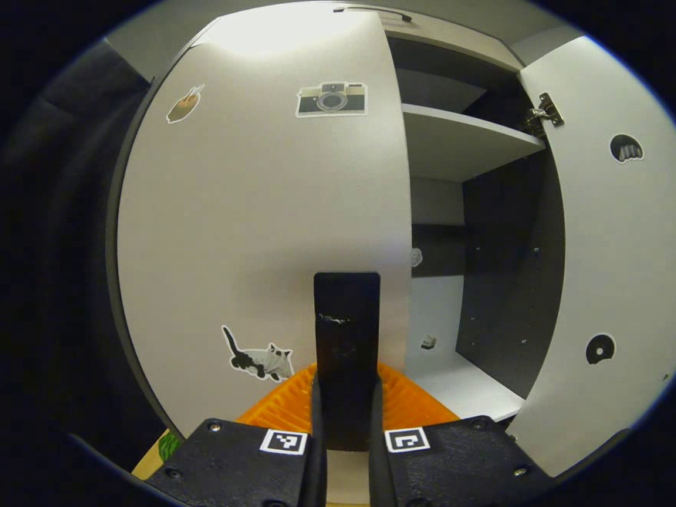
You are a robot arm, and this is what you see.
Operator: Range to the point at (321, 207)? Roughly is fine. Say it as you would aloud.
Robot: one hundred fifty-six millimetres
Operator: Tell me the distance between the camera and the point at (350, 409). Roughly is fine. Say it as you would aloud.
Robot: one hundred three millimetres
Operator: Tell me how far into the scene the point at (366, 267) sits, measured from the camera. Roughly is fine. Say it as you would aloud.
Robot: one hundred fifty-one millimetres
Operator: how about the point at (263, 333), is it farther than 70 millimetres from the camera
Write 1 for yes and 0 for no.
Robot: 1
Operator: Please tell me the depth of the point at (334, 300) as seen from the camera. Roughly is fine. Say it as you would aloud.
Robot: one hundred twelve millimetres
Operator: What's the distance from my viewpoint to the point at (202, 292)? Roughly is fine. Say it as you would aloud.
Robot: one hundred sixty millimetres
Operator: how far the point at (202, 292) from the point at (263, 333)
Roughly is fine. Say it as you would aloud.
Robot: fifty-seven millimetres
Operator: What's the camera's distance to the point at (446, 339)? Roughly is fine. Say it as you would aloud.
Robot: four hundred ninety-two millimetres
